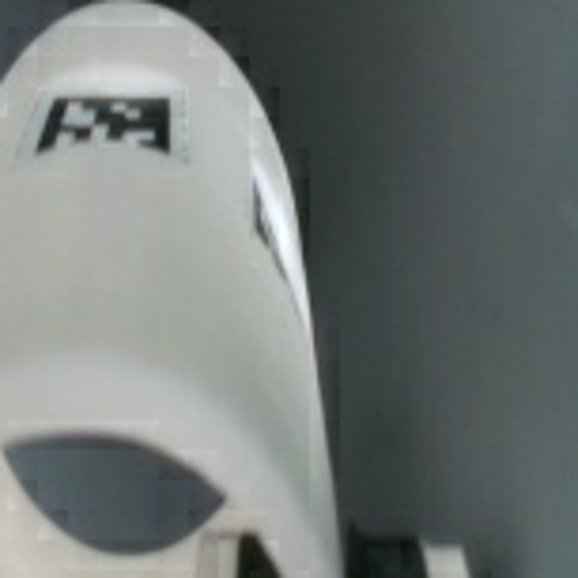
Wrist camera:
How long would a straight line from the spot at pixel 436,368 to the spot at pixel 349,168 be in centimeters? -> Best guess: 5.3cm.
Please estimate how far the spot at pixel 334,319 lies from the spot at pixel 387,307. (Unit: centimeters) -> They're about 1.9cm apart.
What distance separates the spot at pixel 436,368 from the camera in centimeters? -> Its depth is about 21.6cm.
How far is the spot at pixel 334,319 from me, looking through this camera in centimeters? -> I'd say 20.7cm.
Is the camera more than 31cm away from the spot at pixel 175,504? -> No.
Looking at this photo, what's the depth of the spot at pixel 440,190 in centimeters? -> Close to 20.5cm.
